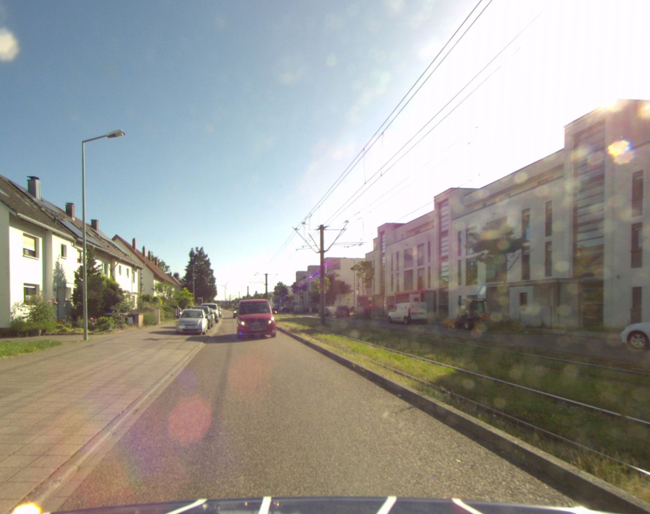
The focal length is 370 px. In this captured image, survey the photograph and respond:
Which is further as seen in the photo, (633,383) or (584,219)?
(584,219)

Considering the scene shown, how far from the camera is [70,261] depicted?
22.7 m

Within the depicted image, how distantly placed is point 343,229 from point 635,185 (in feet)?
52.0

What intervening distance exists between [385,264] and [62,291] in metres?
41.8

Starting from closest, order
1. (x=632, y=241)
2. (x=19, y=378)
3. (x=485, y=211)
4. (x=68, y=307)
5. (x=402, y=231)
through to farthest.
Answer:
(x=19, y=378) < (x=68, y=307) < (x=632, y=241) < (x=485, y=211) < (x=402, y=231)

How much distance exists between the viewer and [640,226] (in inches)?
920

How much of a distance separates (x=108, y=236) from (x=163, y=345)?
33058mm

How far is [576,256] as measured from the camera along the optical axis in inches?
1056

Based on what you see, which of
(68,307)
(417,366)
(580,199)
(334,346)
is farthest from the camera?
(580,199)

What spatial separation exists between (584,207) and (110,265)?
1435 inches

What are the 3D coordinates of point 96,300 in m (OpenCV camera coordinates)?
(-14.92, 2.70, 21.85)

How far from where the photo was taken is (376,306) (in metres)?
50.3

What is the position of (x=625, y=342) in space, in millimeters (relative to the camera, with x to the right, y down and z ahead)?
(10654, 3225, 14940)

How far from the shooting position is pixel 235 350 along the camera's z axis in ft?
43.7

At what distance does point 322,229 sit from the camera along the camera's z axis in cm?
2707

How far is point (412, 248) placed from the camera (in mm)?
49691

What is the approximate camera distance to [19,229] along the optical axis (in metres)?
17.8

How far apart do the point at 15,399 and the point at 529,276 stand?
32.2 m

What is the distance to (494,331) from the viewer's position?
70.9ft

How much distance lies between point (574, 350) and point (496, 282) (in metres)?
20.5

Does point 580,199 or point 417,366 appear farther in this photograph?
point 580,199

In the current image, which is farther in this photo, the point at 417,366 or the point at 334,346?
the point at 334,346

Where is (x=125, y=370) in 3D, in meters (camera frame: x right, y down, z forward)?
(-5.18, 2.87, 8.54)
